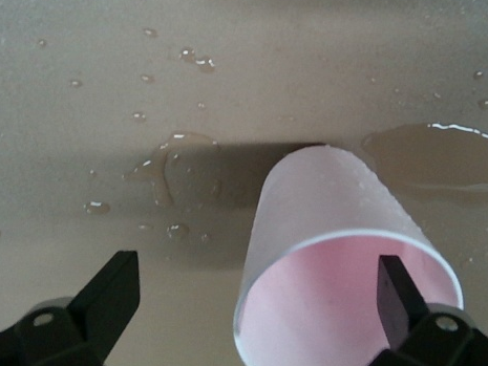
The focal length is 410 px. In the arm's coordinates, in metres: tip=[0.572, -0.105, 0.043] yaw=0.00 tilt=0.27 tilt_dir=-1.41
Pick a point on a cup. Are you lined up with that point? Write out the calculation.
Cup: pixel (326, 220)
Spot straight below the gripper: (259, 276)
Error right in the picture ≈ 0.023 m
Error up in the picture ≈ 0.042 m
Picture right, in the arm's axes = (cos(yaw), sin(yaw)) = (cos(0.00), sin(0.00)) = (1.000, 0.000)
Picture up, in the arm's axes = (-sin(yaw), cos(yaw)) = (0.000, 1.000)
Move = error right * picture right + error up * picture up = 0.023 * (1.000, 0.000) + 0.042 * (0.000, 1.000) = (0.023, 0.042) m
New position = tip + move = (0.572, -0.105) + (0.023, 0.042) = (0.595, -0.063) m
Distance to move = sqrt(0.023^2 + 0.042^2) = 0.048 m
Lined up (within 0.02 m)? 0.048 >= 0.02, so no
